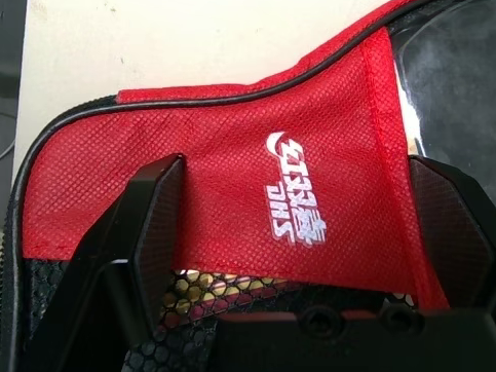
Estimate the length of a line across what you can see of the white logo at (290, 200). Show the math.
True size: about 3.4 cm
Opposite edges: (270, 135), (304, 245)
Size in pixels = sqrt((304 - 270)^2 + (245 - 135)^2) = 115 px
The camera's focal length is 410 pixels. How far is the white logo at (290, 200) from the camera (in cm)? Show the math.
Distance from the camera = focal length * true size / size in pixels = 410 * 3.4 / 115 = 12.1 cm
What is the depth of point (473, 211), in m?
0.09
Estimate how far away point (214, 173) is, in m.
0.12
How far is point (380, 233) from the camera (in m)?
0.12
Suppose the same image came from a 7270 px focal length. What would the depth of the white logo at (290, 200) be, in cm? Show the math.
Distance from the camera = focal length * true size / size in pixels = 7270 * 3.4 / 115 = 214.9 cm
